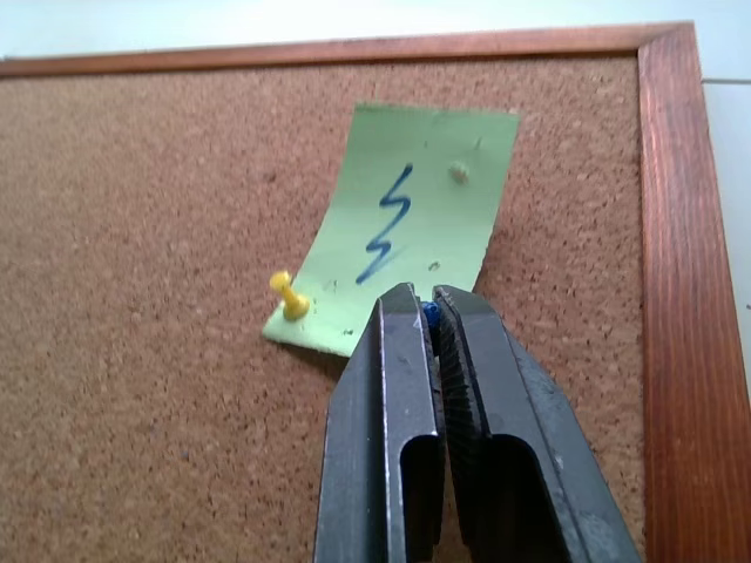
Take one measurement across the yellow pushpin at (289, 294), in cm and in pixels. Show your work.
Actual span ≈ 1.4 cm
Endpoints: (279, 271), (301, 318)
Span in pixels = √((301 - 279)² + (318 - 271)²) = 52 px
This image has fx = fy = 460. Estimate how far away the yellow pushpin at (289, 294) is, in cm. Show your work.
Distance = focal length × actual span / span in pixels = 460 × 1.4 / 52 = 12.4 cm
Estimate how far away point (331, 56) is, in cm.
20.7
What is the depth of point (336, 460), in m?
0.06
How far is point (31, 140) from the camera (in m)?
0.22
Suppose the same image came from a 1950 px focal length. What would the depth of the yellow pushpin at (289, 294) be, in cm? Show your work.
Distance = focal length × actual span / span in pixels = 1950 × 1.4 / 52 = 52.5 cm
